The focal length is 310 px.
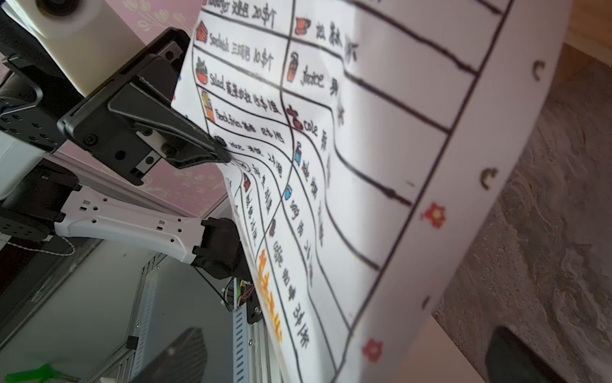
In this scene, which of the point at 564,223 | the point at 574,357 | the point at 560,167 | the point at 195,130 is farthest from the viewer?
the point at 560,167

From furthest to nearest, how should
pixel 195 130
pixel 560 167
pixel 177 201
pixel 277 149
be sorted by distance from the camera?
pixel 177 201 → pixel 560 167 → pixel 195 130 → pixel 277 149

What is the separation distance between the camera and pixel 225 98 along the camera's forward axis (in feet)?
0.521

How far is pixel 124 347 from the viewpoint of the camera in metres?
0.921

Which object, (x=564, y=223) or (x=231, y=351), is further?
(x=231, y=351)

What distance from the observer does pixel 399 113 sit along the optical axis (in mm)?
67

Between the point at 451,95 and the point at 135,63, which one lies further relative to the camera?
the point at 135,63

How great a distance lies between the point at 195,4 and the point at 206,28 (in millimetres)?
583

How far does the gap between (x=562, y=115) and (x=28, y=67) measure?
56.2 cm

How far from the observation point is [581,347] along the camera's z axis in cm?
27.5

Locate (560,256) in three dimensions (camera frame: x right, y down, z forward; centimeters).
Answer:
(27.6, 6.6, 31.2)

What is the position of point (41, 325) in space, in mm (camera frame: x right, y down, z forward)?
(-951, 450, 1296)

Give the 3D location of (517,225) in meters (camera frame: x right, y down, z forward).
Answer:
(0.258, 0.038, 0.353)

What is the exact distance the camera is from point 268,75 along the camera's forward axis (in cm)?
12.1

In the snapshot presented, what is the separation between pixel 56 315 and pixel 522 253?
4.921 ft

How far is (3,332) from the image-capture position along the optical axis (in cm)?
134.6

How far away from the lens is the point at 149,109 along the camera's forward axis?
8.01 inches

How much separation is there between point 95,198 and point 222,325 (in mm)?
335

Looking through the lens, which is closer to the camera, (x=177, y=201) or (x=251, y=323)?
(x=251, y=323)

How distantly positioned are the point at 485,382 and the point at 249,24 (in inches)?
14.82

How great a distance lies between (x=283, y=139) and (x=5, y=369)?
1.844 metres

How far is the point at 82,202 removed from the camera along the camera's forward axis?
51.4cm

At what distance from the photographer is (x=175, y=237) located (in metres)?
0.561
